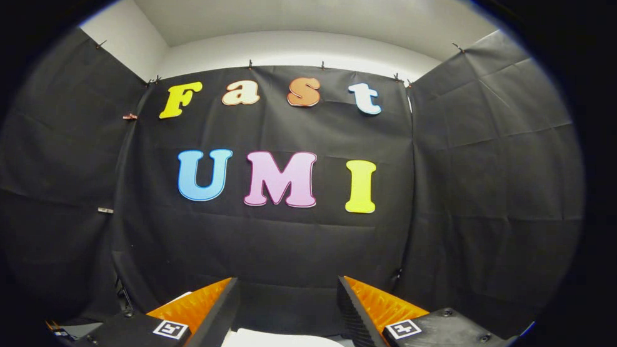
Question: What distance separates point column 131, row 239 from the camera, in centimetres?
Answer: It's 85.2 cm away.

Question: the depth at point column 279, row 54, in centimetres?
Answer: 130.6 cm.

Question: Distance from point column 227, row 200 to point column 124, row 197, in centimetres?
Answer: Roughly 76.8 cm in a straight line.

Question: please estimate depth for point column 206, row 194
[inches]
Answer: Around 39.2 in.

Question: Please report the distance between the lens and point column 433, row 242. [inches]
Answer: Its depth is about 33.6 in.

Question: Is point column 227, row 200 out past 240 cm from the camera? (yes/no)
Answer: No

